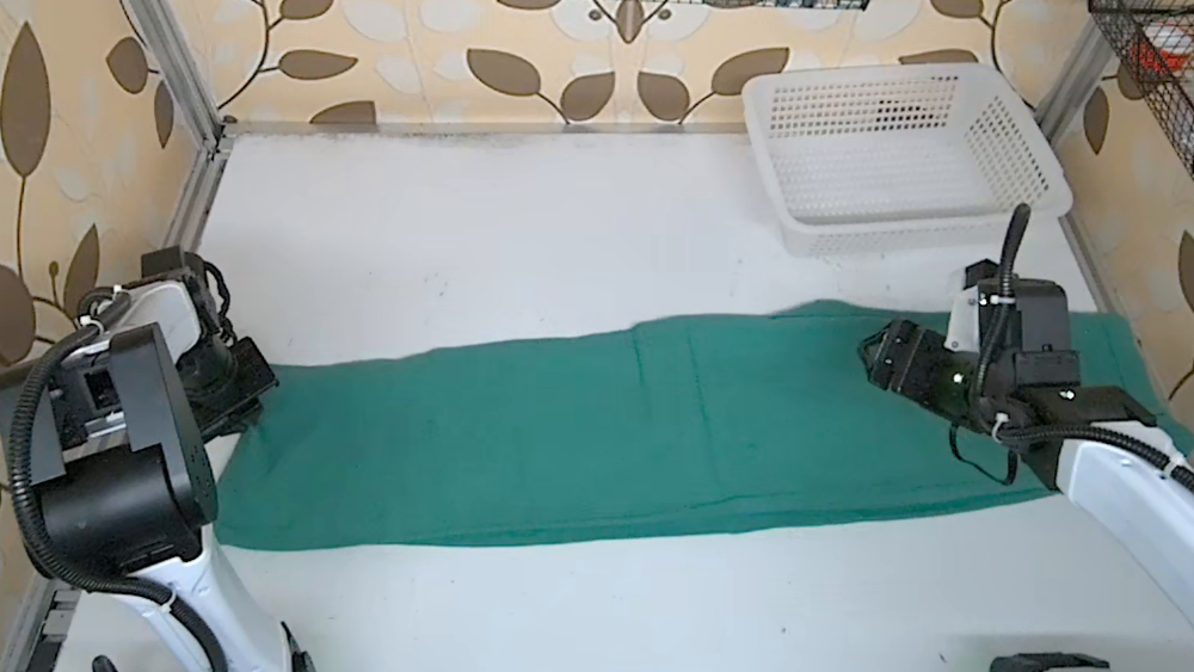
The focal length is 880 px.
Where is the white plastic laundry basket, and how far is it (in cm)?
(924, 155), 119.8 cm
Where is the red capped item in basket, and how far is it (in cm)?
(1164, 41), 89.0 cm
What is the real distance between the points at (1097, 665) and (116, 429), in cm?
72.0
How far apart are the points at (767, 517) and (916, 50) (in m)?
0.649
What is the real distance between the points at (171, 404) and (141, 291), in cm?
19.8
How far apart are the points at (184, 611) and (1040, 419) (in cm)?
58.9
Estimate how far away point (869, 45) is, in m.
1.169
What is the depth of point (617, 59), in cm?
117.5
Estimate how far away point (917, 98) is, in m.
1.174
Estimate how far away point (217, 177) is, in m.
1.192
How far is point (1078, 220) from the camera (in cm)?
119.3
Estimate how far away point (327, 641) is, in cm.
84.6
